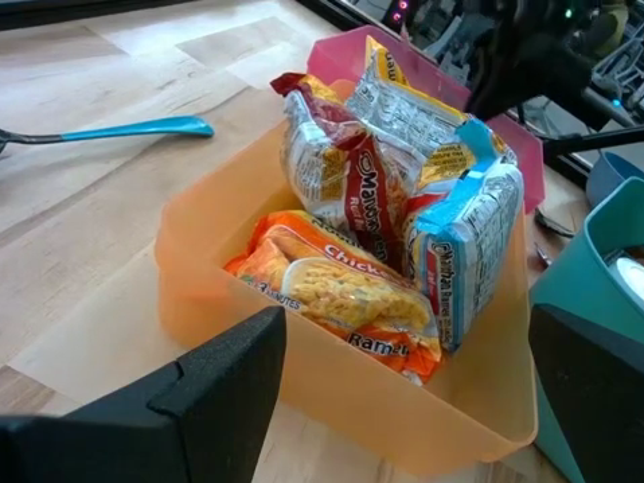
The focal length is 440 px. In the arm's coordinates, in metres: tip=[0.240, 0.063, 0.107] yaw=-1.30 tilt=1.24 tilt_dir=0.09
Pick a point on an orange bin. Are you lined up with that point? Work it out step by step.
Orange bin: pixel (205, 269)
Going straight down, the gripper lands: below the picture
Gap right in the picture ≈ -0.052 m
Gap up in the picture ≈ 0.053 m
Picture right, in the arm's axes = (cos(yaw), sin(yaw)) = (cos(-1.30), sin(-1.30)) = (0.267, -0.964)
Picture up, in the arm's axes = (-sin(yaw), cos(yaw)) = (0.964, 0.267)
Move = gap right × picture right + gap up × picture up = -0.052 × (0.267, -0.964) + 0.053 × (0.964, 0.267) = (0.037, 0.064) m
Target = tip + move = (0.240, 0.063) + (0.037, 0.064) = (0.277, 0.127) m
Length of the move = √(0.037² + 0.064²) = 0.074 m
Lined up (within 0.02 m)? 0.074 ≥ 0.02, so no
